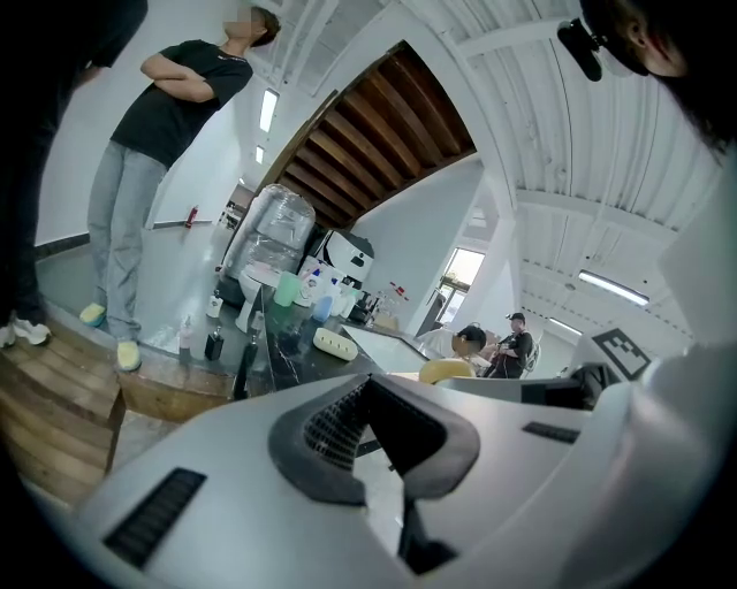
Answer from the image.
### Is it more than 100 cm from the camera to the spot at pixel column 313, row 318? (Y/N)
N

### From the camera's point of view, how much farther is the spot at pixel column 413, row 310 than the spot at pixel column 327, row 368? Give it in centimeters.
Something like 117 cm.

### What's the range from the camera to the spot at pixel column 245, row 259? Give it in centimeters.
120 cm.

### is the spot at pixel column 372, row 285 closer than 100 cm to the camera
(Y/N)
N

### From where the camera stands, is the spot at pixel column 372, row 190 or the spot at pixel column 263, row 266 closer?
That would be the spot at pixel column 263, row 266.

